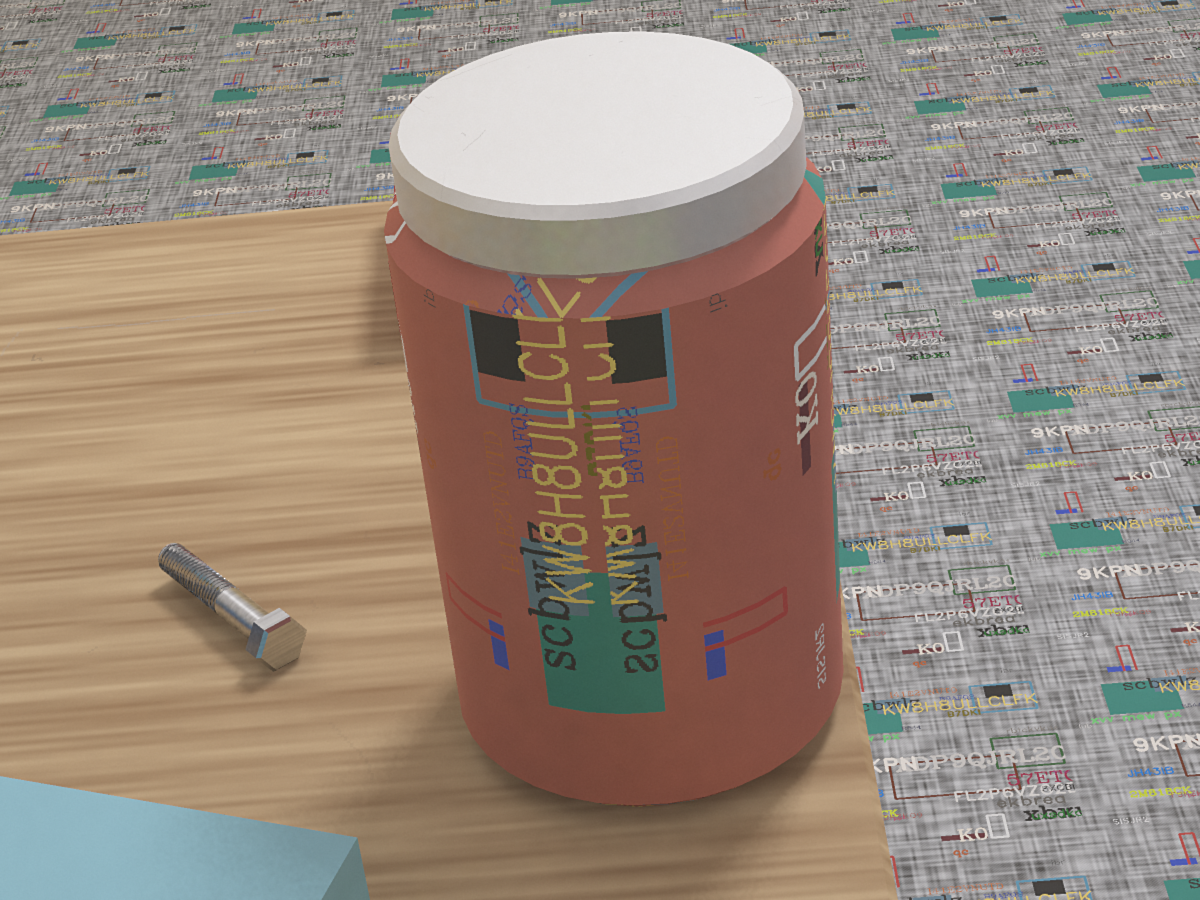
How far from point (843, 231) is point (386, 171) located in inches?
23.59

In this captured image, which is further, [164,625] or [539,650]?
[164,625]

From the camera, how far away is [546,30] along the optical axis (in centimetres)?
311.0

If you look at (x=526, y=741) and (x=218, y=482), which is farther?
(x=218, y=482)

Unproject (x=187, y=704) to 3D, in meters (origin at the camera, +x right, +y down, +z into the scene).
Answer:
(-0.095, 0.059, 0.518)

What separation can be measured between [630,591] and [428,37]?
2768mm

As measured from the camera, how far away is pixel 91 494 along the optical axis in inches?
23.43

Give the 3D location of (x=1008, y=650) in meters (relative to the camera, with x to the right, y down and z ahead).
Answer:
(0.349, 0.171, 1.911)

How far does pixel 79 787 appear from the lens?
49.7cm

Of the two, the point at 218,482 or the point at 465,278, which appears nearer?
the point at 465,278

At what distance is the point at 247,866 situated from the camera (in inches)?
16.23

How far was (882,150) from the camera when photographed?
2.714 meters

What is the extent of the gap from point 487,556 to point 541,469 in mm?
30

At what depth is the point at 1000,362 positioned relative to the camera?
7.522 feet

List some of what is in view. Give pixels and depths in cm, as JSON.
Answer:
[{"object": "jar", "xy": [624, 409], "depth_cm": 41.3}]

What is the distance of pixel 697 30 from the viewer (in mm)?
3064

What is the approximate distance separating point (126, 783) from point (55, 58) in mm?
2840

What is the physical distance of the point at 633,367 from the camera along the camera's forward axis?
1.340 ft
